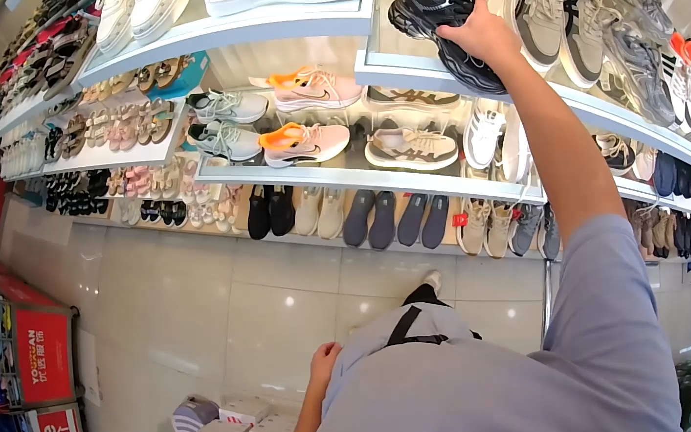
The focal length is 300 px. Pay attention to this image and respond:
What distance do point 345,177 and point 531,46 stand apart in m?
0.699

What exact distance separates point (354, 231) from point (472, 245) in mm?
496

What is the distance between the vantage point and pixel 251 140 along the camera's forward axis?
0.867m

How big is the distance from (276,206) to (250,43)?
67.9 cm

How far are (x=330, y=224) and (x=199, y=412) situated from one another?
1256mm

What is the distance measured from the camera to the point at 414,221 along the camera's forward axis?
1.206 metres

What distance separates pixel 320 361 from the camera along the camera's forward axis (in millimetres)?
579

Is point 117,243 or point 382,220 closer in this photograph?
point 382,220

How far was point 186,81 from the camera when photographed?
77.2cm

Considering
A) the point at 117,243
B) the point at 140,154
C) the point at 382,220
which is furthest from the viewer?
the point at 117,243

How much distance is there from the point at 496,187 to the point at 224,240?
4.456 ft

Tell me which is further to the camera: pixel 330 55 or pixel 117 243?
pixel 117 243

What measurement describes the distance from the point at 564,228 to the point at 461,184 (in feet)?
2.097

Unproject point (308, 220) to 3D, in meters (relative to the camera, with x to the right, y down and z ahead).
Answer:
(-0.157, 0.020, 1.271)

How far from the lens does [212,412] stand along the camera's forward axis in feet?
4.194

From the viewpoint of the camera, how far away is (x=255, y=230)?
4.164 feet

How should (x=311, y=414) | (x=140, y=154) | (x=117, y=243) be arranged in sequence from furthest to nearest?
(x=117, y=243) > (x=140, y=154) > (x=311, y=414)

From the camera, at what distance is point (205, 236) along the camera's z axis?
1.569m

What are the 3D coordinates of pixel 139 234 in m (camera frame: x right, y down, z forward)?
(-1.417, 0.107, 1.696)

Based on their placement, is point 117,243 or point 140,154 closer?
point 140,154

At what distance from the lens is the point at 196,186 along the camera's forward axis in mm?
1123

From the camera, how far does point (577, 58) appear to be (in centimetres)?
37.4

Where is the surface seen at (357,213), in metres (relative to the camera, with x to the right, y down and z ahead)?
(0.048, -0.010, 1.231)
